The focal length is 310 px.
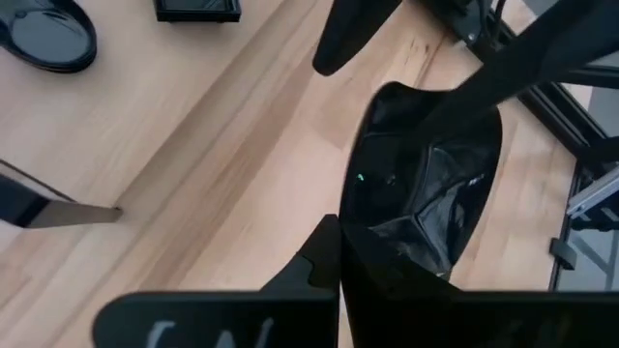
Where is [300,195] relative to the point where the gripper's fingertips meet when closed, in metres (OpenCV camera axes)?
(-0.022, 0.000, 0.210)

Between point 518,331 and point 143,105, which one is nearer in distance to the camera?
point 518,331

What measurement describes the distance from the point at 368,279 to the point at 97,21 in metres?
0.27

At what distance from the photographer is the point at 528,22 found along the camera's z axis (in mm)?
536

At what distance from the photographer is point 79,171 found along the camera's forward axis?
0.21 m

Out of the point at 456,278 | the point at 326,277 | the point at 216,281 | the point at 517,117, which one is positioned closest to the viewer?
the point at 326,277

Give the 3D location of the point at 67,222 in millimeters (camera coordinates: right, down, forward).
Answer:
(-101, 19, 127)

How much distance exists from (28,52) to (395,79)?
0.35 m

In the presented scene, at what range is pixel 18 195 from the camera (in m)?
0.09

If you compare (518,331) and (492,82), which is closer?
(518,331)

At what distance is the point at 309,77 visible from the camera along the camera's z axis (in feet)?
1.13

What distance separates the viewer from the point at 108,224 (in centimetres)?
24.9

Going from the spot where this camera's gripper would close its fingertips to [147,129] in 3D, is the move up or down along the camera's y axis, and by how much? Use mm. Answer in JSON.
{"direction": "up", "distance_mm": 55}

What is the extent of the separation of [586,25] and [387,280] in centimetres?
6.8

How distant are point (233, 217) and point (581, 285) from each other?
55.9 cm

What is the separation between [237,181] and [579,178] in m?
0.58

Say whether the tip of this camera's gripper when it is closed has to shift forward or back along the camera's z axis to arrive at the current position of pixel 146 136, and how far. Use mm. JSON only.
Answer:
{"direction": "forward", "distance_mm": 120}

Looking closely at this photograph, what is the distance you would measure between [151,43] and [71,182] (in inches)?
4.60

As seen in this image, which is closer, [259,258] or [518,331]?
[518,331]

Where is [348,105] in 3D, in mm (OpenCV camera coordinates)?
(42, -82, 361)

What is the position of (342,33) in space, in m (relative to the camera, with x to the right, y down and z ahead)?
(0.009, -0.044, 0.095)

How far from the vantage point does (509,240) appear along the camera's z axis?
43.7 centimetres

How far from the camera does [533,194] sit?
475 millimetres

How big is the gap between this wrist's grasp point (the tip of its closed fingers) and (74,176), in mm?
196

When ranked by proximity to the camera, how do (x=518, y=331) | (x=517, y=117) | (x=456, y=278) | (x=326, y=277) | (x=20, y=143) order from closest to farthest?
(x=518, y=331) → (x=326, y=277) → (x=20, y=143) → (x=456, y=278) → (x=517, y=117)

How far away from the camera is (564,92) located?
1.691 ft

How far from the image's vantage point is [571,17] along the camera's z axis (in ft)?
0.22
